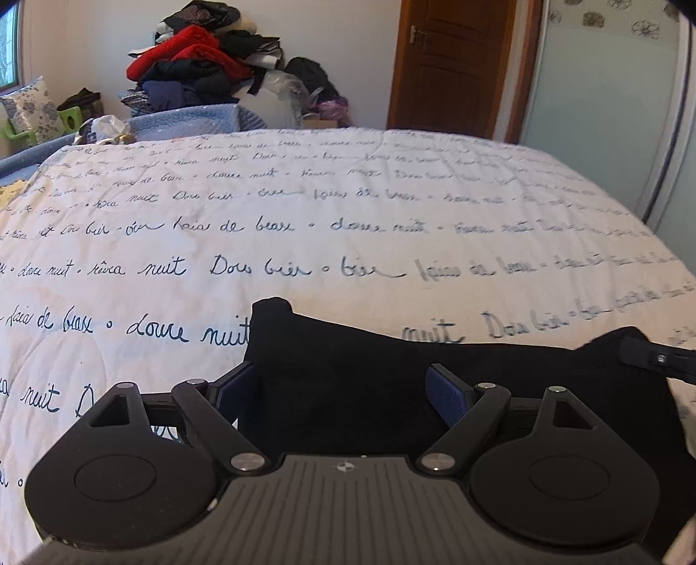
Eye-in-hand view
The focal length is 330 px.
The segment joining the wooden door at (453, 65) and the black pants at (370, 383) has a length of 2.560 metres.
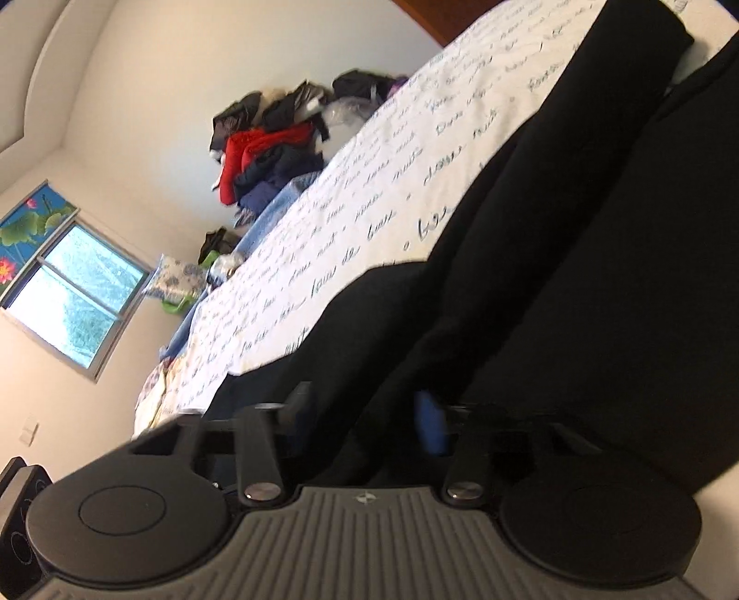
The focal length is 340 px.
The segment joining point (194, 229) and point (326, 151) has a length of 1.750 metres.
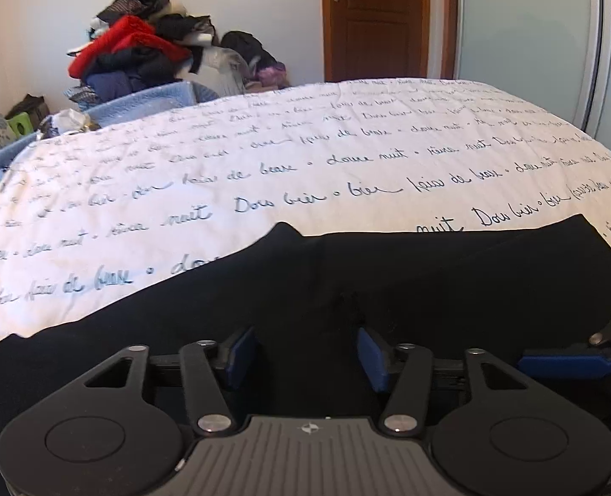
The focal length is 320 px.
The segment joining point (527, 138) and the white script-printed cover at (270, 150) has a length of 0.391 metres.
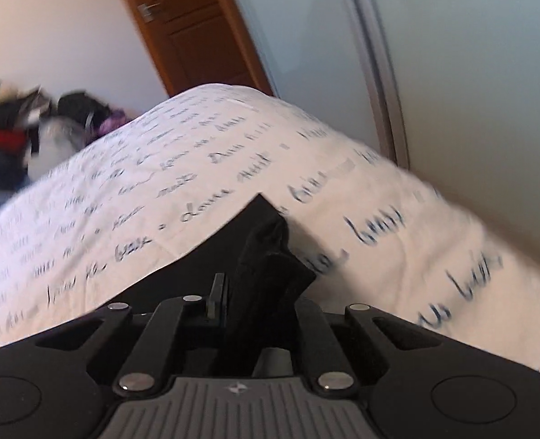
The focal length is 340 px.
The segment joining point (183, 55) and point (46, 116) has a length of 1.056 metres.
